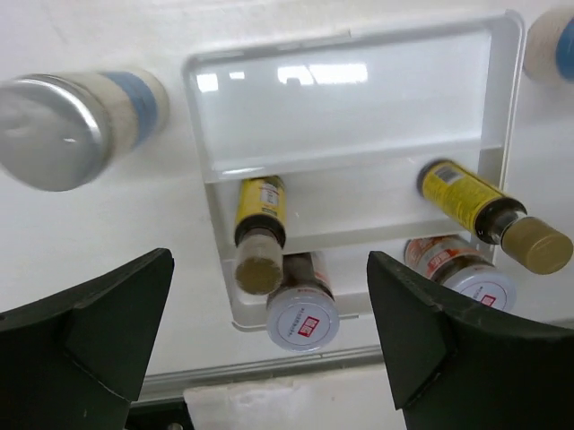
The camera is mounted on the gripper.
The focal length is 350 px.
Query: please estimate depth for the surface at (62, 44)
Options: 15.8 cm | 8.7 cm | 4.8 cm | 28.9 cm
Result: 28.9 cm
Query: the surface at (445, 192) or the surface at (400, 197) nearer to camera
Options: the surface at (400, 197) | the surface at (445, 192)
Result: the surface at (445, 192)
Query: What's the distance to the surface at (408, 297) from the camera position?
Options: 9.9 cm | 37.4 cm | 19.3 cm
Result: 9.9 cm
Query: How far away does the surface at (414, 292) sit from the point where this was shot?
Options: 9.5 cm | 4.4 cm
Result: 9.5 cm
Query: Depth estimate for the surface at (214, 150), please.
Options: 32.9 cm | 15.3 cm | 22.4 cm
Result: 32.9 cm
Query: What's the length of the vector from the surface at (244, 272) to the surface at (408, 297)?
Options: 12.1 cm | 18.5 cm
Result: 12.1 cm
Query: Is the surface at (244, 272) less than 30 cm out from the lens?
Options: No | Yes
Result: Yes
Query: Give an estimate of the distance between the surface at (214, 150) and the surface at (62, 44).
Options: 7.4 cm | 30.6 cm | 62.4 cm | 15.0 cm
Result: 15.0 cm
